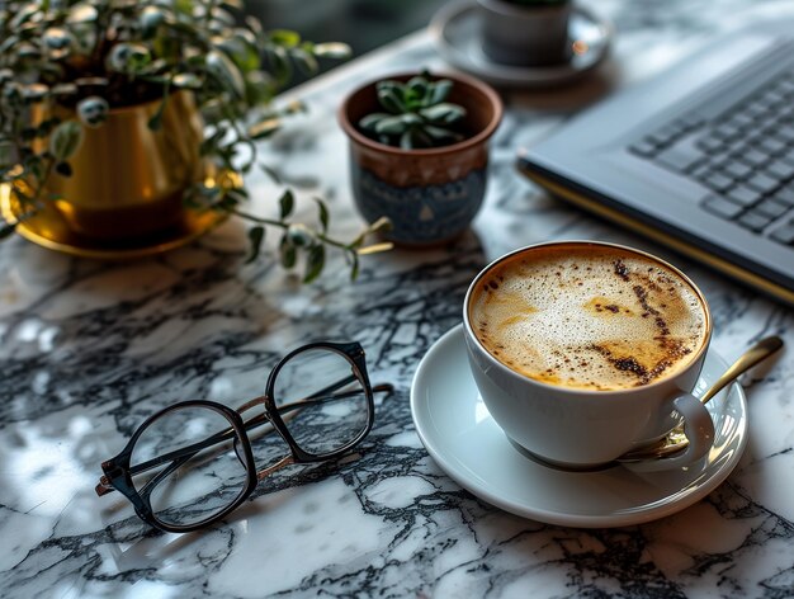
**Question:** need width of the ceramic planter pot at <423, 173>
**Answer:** 3.7 inches

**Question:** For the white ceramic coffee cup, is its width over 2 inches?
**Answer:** yes

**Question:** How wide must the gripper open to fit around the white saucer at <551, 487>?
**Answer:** 5.4 inches

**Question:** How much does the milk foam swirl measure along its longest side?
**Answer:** 4.2 inches

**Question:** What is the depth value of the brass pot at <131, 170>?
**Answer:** 29.3 inches

